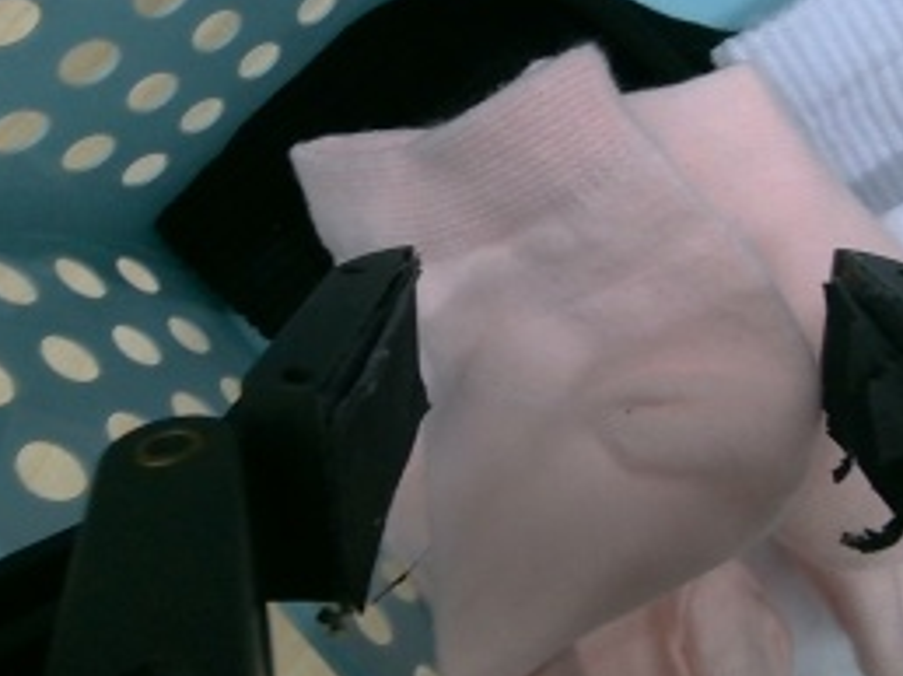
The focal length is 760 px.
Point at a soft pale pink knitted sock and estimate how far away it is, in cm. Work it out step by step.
Position in the image: (617, 369)
Endpoints: (484, 101), (656, 598)
Apparent size = √((656 − 484)² + (598 − 101)²) = 526 px
Physical size ≈ 7.4 cm
Distance = focal length × physical size ÷ apparent size = 760 × 7.4 ÷ 526 = 10.7 cm
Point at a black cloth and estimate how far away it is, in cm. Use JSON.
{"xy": [502, 12], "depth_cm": 14.3}
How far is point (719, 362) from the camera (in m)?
0.107
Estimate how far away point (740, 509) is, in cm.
10.6
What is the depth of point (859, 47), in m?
0.138
